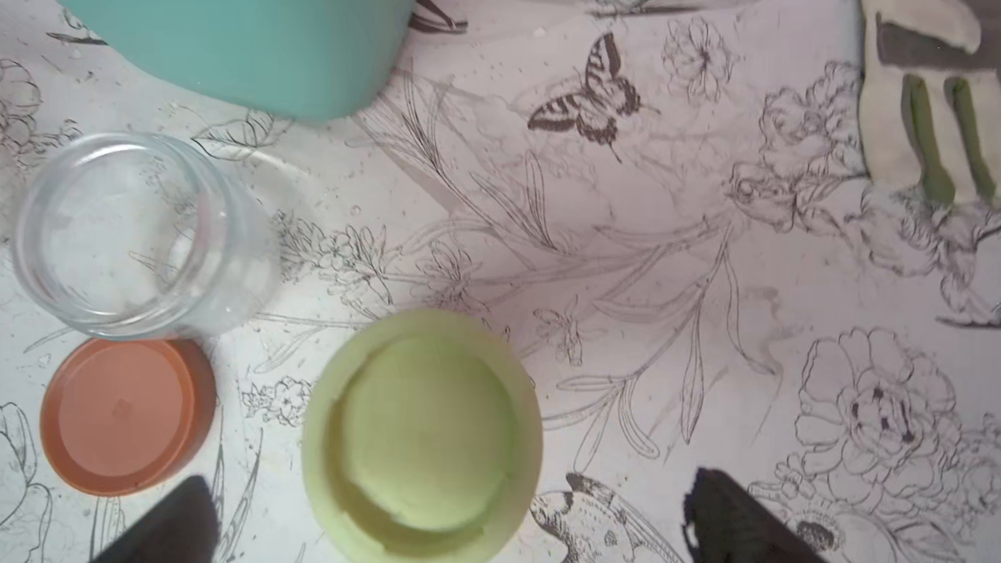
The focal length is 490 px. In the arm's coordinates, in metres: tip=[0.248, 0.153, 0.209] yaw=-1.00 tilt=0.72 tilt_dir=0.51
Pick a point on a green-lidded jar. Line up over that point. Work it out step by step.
Green-lidded jar: pixel (421, 447)
Going straight down, the gripper lands at: (444, 446)
Offset right in the picture ≈ -0.008 m
Offset up in the picture ≈ -0.001 m
Picture right, in the arm's axes = (cos(yaw), sin(yaw)) = (cos(-1.00), sin(-1.00)) = (0.540, -0.841)
Picture up, in the arm's axes = (-sin(yaw), cos(yaw)) = (0.841, 0.540)
Move = offset right × picture right + offset up × picture up = -0.008 × (0.540, -0.841) + (-0.001) × (0.841, 0.540) = (-0.005, 0.006) m
Goal = tip + move = (0.248, 0.153) + (-0.005, 0.006) = (0.243, 0.159) m
Length of the move = √((-0.005)² + 0.006²) = 0.008 m
Lined up to begin with (within 0.02 m)? 0.008 < 0.02, so yes
